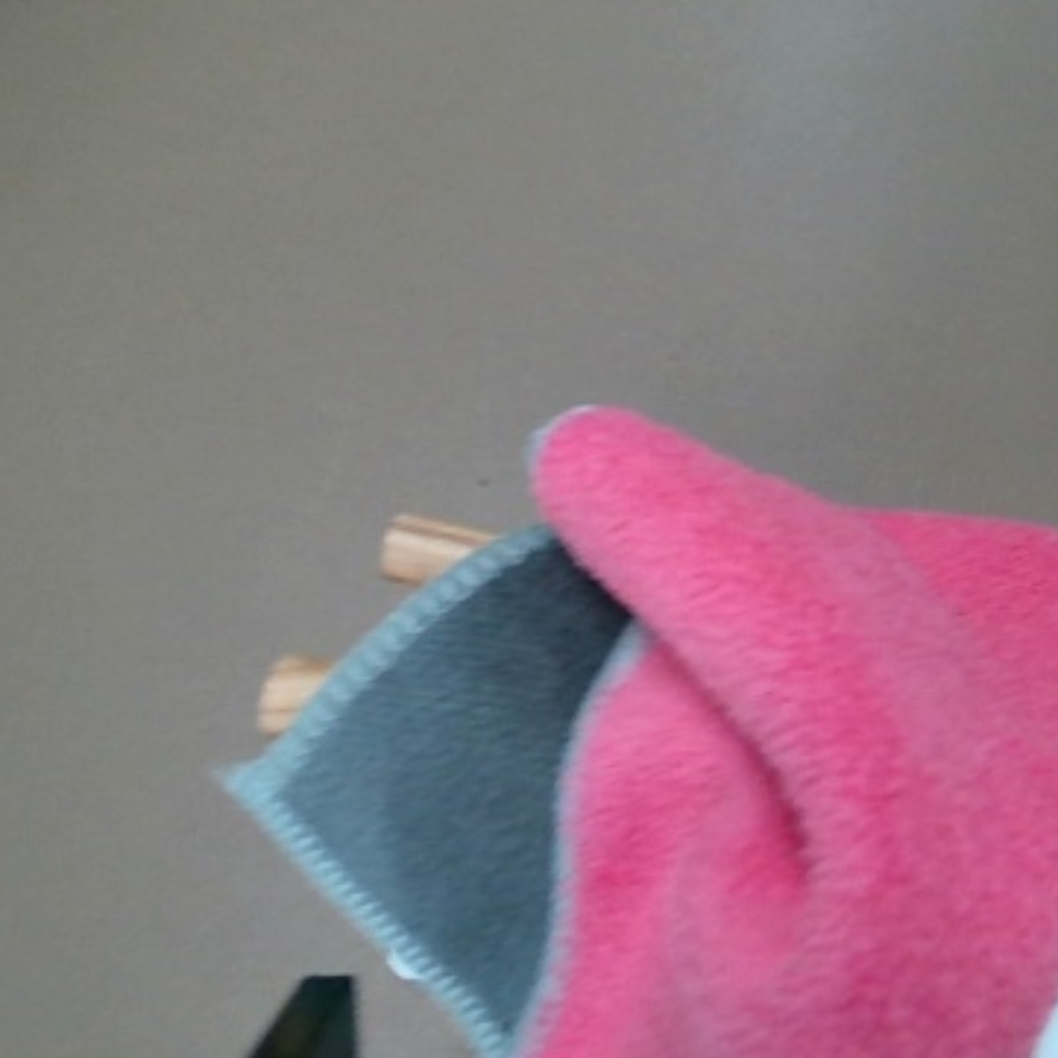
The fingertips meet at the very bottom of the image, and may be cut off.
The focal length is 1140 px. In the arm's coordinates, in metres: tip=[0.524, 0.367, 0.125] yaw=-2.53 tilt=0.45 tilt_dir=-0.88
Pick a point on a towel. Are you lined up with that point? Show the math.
Towel: pixel (751, 795)
Spot straight below the gripper: (568, 1031)
Offset right in the image: about 0.026 m
Offset up in the image: about 0.025 m
Image right, in the arm's axes = (cos(yaw), sin(yaw)) = (cos(-2.53), sin(-2.53)) = (-0.819, -0.574)
Image up, in the arm's axes = (-sin(yaw), cos(yaw)) = (0.574, -0.819)
Move = offset right * image right + offset up * image up = 0.026 * (-0.819, -0.574) + 0.025 * (0.574, -0.819) = (-0.007, -0.035) m
Target = tip + move = (0.524, 0.367) + (-0.007, -0.035) = (0.517, 0.332) m
Length of the move = sqrt((-0.007)^2 + (-0.035)^2) = 0.036 m
Lined up (within 0.02 m)? 0.036 >= 0.02, so no
